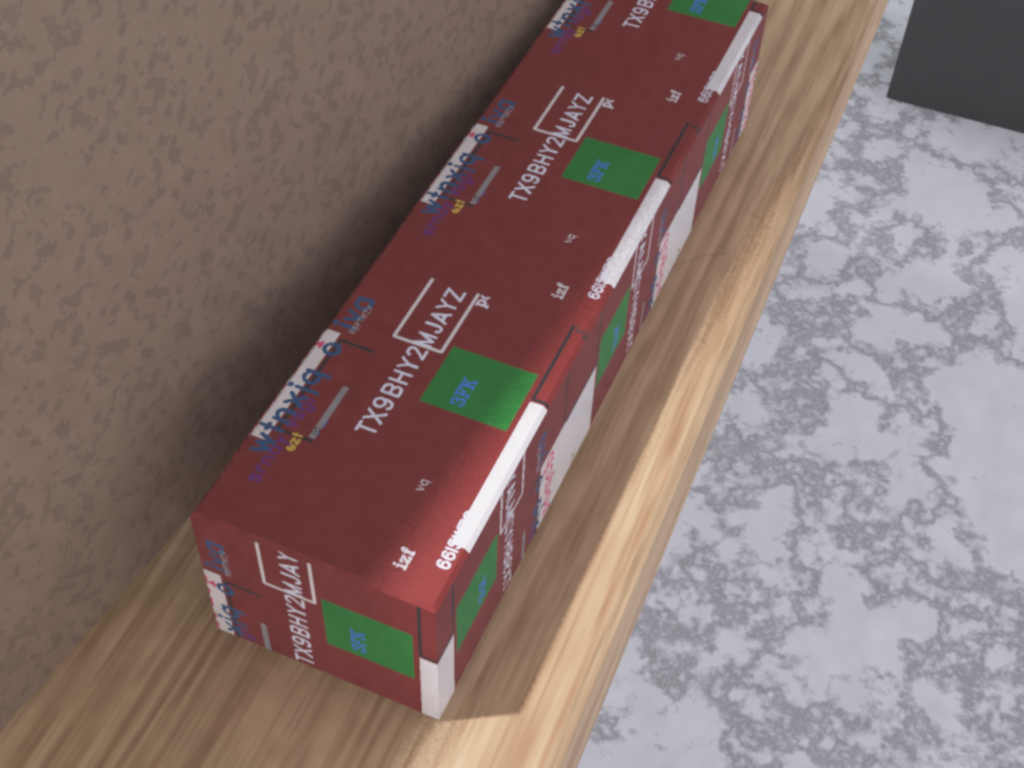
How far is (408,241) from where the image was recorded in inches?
10.41

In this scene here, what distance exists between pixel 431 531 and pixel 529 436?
2.6 cm

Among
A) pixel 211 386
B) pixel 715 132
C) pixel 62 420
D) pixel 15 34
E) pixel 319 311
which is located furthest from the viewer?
pixel 715 132

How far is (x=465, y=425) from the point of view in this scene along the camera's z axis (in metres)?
0.235

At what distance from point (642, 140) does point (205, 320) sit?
4.00 inches

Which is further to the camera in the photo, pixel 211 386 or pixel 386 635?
pixel 211 386

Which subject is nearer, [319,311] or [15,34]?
[15,34]

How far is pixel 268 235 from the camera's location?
250 mm

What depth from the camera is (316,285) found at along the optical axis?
27.5cm

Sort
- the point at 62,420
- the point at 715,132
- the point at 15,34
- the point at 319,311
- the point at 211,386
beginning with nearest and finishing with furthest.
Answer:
the point at 15,34 < the point at 62,420 < the point at 211,386 < the point at 319,311 < the point at 715,132

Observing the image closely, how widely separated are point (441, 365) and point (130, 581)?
0.072m

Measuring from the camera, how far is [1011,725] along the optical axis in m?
1.097

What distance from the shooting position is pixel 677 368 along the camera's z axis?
29.4 centimetres

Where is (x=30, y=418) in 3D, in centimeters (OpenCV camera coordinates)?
(-7.3, 0.5, 20.8)

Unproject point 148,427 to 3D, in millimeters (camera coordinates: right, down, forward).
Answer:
(-64, 8, 239)

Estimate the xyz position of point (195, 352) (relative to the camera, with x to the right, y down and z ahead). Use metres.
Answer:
(-0.056, -0.006, 0.243)

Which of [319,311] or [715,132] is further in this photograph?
[715,132]

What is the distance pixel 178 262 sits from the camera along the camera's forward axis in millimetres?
227

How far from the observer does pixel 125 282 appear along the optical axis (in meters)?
0.216

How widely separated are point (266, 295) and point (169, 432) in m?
0.032

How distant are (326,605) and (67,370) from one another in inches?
2.20

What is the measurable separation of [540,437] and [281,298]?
6.1 cm

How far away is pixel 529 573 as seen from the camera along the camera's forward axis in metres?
0.258
